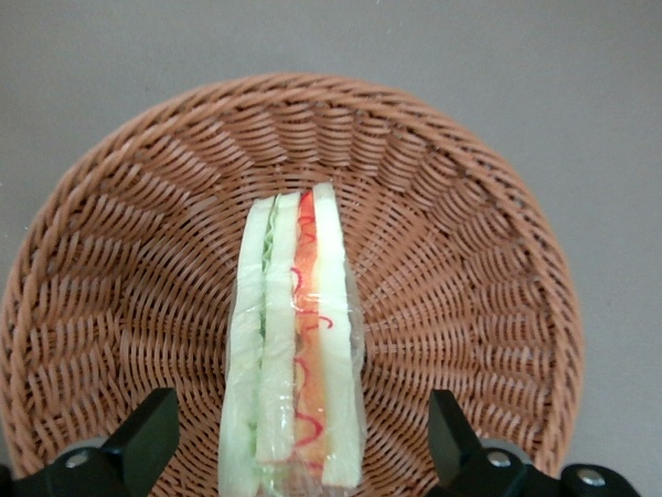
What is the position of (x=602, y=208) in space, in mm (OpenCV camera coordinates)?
(178, -26, 275)

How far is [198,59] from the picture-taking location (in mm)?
261

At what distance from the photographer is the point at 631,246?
0.910ft

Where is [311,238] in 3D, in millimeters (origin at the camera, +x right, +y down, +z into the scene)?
(-9, -5, 195)

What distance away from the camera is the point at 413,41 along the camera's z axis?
0.27m

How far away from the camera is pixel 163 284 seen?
0.827 feet

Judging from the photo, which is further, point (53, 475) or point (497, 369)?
point (497, 369)

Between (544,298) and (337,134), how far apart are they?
0.452 ft

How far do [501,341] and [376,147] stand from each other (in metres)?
0.13

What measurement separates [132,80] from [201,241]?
0.11m

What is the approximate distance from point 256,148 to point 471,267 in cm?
14.2

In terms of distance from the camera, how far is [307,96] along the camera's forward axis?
20.7cm

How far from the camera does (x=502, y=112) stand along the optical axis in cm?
27.0

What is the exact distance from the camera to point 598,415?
280mm

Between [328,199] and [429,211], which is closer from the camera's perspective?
[328,199]

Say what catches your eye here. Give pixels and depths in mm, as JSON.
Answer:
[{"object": "sandwich", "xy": [297, 353], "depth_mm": 160}]

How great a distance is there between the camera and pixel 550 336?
8.67 inches

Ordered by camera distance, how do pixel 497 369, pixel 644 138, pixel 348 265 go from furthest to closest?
1. pixel 644 138
2. pixel 497 369
3. pixel 348 265
